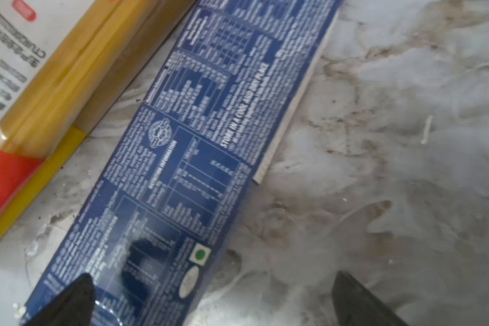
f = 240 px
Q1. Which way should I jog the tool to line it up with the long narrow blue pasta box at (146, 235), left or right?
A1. left

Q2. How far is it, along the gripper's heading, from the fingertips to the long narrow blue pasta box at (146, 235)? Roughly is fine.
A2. roughly 2 cm

